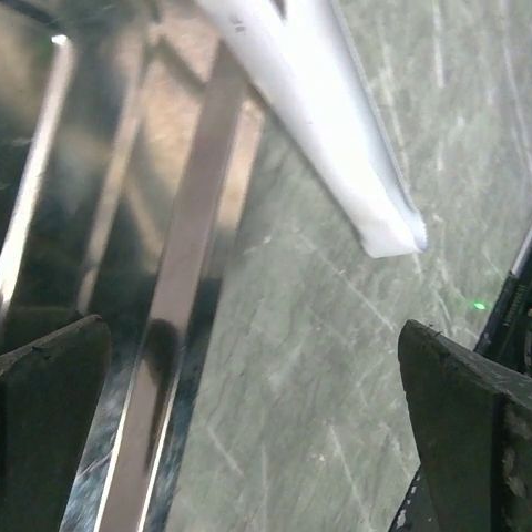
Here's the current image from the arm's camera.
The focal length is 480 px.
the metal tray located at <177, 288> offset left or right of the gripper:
Left by 26 mm
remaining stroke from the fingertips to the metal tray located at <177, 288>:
20 mm
